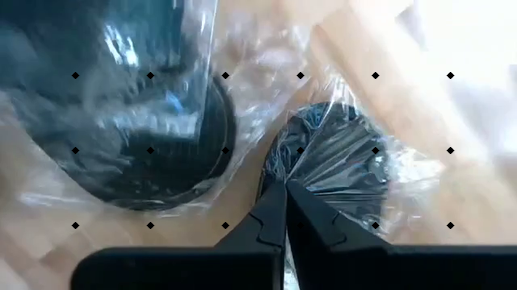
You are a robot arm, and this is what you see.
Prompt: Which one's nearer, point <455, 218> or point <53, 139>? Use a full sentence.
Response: Of point <455, 218> and point <53, 139>, the one in front from the camera's view is point <53, 139>.

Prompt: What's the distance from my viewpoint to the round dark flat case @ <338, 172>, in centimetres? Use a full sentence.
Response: In camera coordinates, the round dark flat case @ <338, 172> has a depth of 12.9 cm.

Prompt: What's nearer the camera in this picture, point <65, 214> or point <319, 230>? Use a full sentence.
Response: Of point <65, 214> and point <319, 230>, the shallower in depth is point <319, 230>.

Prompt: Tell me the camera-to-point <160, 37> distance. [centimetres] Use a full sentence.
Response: From the viewpoint of this photo, point <160, 37> is 12.2 cm away.

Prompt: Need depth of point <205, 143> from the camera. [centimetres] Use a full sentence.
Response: In this image, the depth of point <205, 143> is roughly 12.6 cm.

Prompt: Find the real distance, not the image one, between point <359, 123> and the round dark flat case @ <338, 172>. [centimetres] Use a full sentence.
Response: Measured in 3D, the distance from point <359, 123> to the round dark flat case @ <338, 172> is 2.9 cm.

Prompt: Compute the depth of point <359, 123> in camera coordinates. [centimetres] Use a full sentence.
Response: The distance between the lens and point <359, 123> is 13.6 cm.

